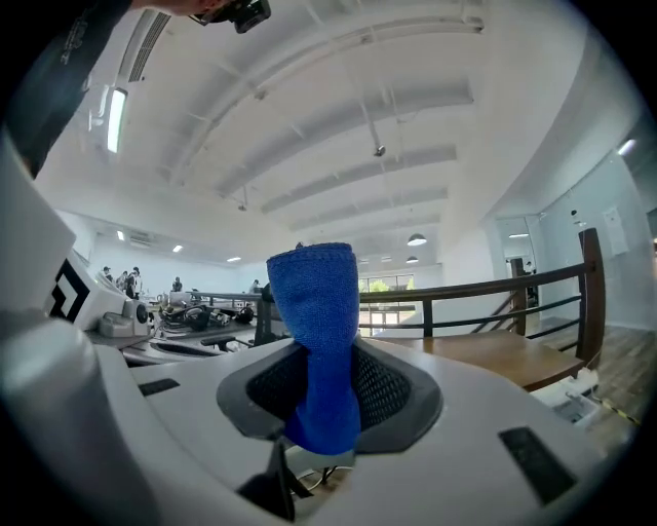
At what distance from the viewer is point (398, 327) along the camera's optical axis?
36.37 inches

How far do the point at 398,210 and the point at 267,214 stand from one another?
13.964 feet

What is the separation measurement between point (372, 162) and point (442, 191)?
7.934ft

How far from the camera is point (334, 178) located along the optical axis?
3.63 metres

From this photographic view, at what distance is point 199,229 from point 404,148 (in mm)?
6214

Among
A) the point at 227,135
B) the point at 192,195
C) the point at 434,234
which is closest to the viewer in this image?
the point at 227,135

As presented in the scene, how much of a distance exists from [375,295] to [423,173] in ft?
12.33

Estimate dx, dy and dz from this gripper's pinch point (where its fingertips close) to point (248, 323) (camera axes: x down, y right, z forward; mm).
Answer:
(501, -729, 1168)

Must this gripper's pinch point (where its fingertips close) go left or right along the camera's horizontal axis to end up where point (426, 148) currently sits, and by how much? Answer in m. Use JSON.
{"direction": "right", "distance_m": 2.043}

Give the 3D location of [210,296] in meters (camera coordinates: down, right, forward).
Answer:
(0.542, -1.891, 2.099)

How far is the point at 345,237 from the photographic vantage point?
6.47 meters

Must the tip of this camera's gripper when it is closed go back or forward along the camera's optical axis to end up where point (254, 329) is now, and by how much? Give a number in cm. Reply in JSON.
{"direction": "forward", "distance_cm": 107.0}

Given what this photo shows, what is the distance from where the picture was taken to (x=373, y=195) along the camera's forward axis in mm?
4136

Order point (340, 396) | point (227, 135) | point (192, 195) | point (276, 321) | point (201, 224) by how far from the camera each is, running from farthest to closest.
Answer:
point (201, 224), point (192, 195), point (227, 135), point (276, 321), point (340, 396)

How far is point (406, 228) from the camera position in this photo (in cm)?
555.2

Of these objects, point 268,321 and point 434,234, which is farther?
point 434,234

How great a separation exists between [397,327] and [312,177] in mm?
3733

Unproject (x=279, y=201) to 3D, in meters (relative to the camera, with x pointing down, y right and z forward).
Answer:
(-1.792, -1.475, 4.312)

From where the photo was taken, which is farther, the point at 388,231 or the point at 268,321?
the point at 388,231

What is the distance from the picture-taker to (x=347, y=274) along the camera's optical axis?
0.09 metres

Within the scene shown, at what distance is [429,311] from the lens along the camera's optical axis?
2.804ft

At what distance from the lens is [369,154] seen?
288.4 centimetres

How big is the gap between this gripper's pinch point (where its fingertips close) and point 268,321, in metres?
1.16

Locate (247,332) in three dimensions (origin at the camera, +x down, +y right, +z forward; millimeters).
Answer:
(572, -667, 1124)

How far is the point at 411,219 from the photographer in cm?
512.5

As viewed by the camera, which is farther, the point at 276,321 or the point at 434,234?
the point at 434,234

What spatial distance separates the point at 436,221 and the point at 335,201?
12.349 ft
